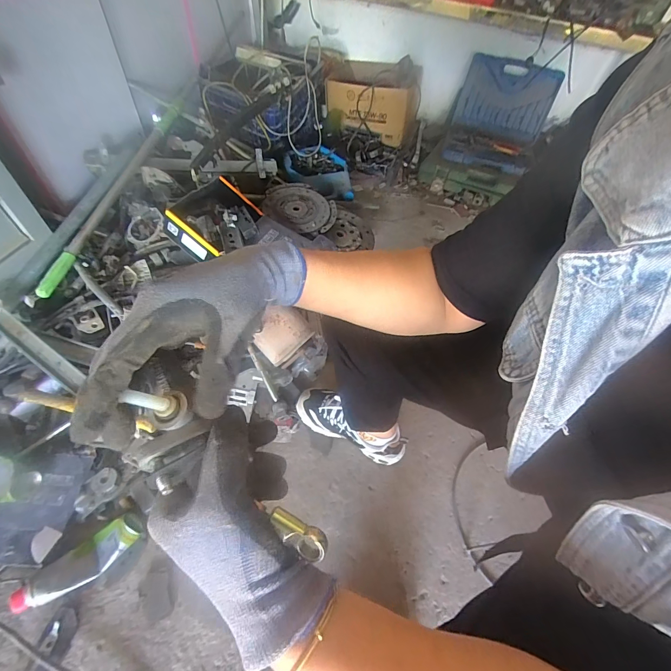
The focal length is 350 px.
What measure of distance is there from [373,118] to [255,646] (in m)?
1.68

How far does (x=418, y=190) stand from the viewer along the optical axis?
1.42 m

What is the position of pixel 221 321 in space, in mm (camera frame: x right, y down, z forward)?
(-74, -9, 224)

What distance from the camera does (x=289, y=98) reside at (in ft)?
3.98

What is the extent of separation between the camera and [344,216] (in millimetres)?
1140

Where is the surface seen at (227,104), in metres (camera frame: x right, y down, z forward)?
(-0.390, -0.831, 1.240)

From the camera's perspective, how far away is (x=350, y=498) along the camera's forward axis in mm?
749

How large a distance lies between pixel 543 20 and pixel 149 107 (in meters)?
1.28

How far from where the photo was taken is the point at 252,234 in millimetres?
915

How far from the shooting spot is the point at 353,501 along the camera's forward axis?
0.75 meters

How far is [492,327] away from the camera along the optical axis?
1.202ft

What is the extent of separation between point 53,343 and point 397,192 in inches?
49.68

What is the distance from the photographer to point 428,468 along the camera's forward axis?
796 millimetres

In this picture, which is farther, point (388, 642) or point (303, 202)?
point (303, 202)

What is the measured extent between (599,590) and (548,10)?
5.092 feet

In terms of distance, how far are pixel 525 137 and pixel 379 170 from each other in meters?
0.67

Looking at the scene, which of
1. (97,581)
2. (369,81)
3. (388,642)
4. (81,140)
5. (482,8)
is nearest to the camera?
(388,642)

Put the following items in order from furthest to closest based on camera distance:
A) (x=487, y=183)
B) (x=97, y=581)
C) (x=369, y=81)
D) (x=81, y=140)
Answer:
(x=369, y=81) > (x=487, y=183) > (x=81, y=140) > (x=97, y=581)

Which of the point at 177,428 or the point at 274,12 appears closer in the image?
the point at 177,428

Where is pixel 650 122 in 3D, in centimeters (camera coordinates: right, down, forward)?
(15.7, -10.7, 17.2)

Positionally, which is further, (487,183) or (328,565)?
(487,183)

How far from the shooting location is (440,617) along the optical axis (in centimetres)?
64.9

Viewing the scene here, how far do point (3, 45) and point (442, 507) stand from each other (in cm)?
133.8
